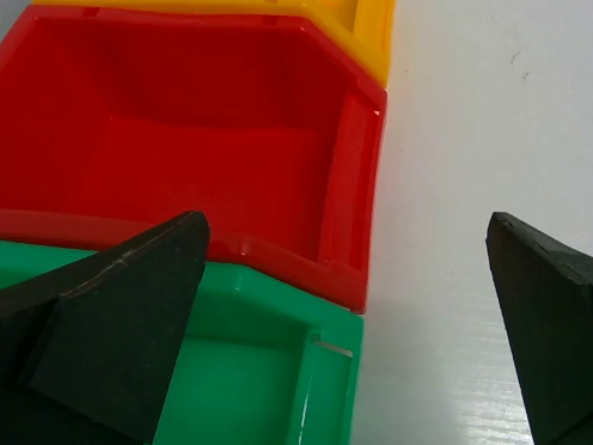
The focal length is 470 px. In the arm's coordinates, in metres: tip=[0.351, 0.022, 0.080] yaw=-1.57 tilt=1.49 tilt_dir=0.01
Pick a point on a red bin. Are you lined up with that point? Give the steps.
Red bin: pixel (124, 119)
Going straight down, the gripper lands at: (352, 281)
Gap right in the picture: about -0.142 m
Gap up in the picture: about 0.113 m
Picture right, in the arm's axes = (cos(yaw), sin(yaw)) = (cos(-1.57), sin(-1.57)) = (0.001, -1.000)
Picture up, in the arm's axes = (-sin(yaw), cos(yaw)) = (1.000, 0.001)
Move = gap right * picture right + gap up * picture up = -0.142 * (0.001, -1.000) + 0.113 * (1.000, 0.001) = (0.113, 0.142) m
New position = tip + move = (0.351, 0.022) + (0.113, 0.142) = (0.464, 0.164) m
Length of the move = sqrt(0.113^2 + 0.142^2) = 0.181 m
Lined up (within 0.02 m)? 0.181 >= 0.02, so no
